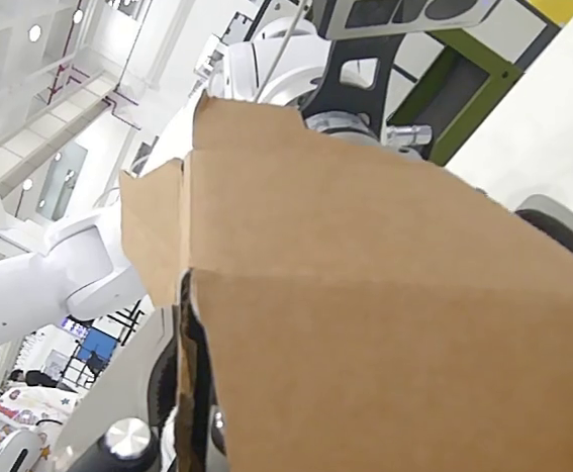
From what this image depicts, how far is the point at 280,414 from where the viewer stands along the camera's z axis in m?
0.06

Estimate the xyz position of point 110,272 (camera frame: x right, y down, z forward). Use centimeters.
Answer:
(-18.3, 3.5, 48.7)

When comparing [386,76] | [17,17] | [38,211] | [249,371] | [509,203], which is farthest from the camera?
[38,211]

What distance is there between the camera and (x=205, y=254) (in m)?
0.08

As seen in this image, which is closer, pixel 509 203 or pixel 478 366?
pixel 478 366

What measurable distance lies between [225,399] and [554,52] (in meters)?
0.51

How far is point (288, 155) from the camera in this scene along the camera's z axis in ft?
0.42

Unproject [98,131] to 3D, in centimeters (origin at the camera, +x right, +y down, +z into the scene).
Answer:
(-211.2, -120.9, 535.5)

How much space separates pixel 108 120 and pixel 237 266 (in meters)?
5.81

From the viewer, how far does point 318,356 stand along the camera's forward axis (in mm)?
68

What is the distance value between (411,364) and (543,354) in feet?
0.07

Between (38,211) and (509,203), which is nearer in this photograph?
(509,203)

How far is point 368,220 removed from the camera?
0.10 meters

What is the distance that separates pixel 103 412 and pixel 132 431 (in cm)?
1.0

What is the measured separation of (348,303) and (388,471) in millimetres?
25

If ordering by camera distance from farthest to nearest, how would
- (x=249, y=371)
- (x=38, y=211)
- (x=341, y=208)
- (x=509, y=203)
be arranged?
1. (x=38, y=211)
2. (x=509, y=203)
3. (x=341, y=208)
4. (x=249, y=371)

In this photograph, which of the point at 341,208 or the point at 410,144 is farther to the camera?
the point at 410,144

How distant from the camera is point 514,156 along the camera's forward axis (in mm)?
447

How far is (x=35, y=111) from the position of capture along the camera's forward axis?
5585mm

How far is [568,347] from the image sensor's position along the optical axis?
76mm

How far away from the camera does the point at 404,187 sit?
120mm

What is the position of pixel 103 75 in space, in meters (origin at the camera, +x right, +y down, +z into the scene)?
(-2.138, -1.920, 5.625)

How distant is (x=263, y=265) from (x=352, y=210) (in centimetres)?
3.0
